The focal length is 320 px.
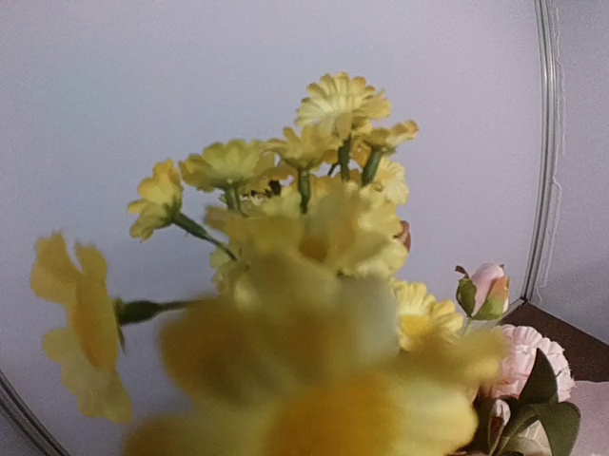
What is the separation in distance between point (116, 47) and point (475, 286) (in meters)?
0.40

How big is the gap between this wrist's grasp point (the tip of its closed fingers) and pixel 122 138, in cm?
33.8

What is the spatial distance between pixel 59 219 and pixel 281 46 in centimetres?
33.7

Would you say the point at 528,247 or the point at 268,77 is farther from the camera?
the point at 528,247

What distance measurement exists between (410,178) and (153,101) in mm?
388

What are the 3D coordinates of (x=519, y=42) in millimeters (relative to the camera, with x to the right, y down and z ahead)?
(482, -457, 544)

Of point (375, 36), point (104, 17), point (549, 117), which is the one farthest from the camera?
point (549, 117)

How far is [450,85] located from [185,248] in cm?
49.8

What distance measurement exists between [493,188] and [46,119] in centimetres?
76.8

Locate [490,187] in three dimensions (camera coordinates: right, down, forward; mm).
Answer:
(376, -106, 601)

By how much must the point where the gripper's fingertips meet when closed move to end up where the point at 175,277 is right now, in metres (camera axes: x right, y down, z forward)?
(-0.170, -0.003, 0.277)

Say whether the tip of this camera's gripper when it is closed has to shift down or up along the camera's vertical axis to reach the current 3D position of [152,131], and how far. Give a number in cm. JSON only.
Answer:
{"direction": "up", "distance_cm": 17.2}

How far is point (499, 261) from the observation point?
68.9 centimetres

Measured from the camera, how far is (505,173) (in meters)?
0.62

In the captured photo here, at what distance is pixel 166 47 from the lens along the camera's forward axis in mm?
291

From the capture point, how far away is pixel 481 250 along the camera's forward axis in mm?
638

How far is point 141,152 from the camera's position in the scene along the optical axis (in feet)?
1.03

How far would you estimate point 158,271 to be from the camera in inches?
14.11

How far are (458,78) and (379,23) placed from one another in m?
0.19

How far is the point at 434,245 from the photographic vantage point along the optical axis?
560mm

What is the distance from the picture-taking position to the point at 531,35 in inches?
22.06

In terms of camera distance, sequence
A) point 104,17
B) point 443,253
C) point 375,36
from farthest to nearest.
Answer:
1. point 443,253
2. point 375,36
3. point 104,17

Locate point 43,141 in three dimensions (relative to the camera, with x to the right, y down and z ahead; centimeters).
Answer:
(-29.7, -10.7, 25.6)

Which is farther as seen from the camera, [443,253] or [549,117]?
[549,117]

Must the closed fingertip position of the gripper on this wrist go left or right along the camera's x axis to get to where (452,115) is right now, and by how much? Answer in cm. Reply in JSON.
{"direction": "right", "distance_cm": 24.6}

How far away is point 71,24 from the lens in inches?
9.07

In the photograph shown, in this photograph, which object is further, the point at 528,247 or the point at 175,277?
the point at 528,247
